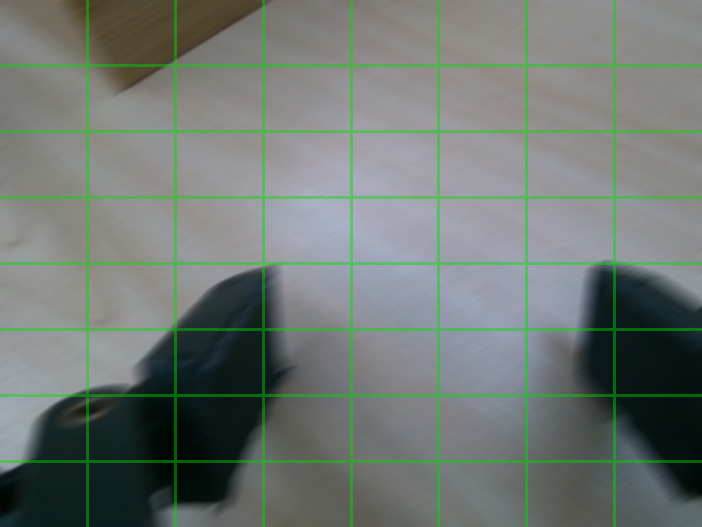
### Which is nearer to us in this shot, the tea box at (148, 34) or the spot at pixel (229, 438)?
The spot at pixel (229, 438).

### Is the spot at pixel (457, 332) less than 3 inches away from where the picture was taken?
Nope.

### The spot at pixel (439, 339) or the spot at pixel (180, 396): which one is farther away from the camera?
The spot at pixel (439, 339).

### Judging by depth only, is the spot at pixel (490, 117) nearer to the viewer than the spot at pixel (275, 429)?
Nope.

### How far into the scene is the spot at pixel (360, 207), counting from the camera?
Approx. 5.0 inches.

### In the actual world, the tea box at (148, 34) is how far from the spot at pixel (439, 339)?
Approx. 5.0 inches.

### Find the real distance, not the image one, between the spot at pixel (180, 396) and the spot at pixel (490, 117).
Approx. 4.6 inches.

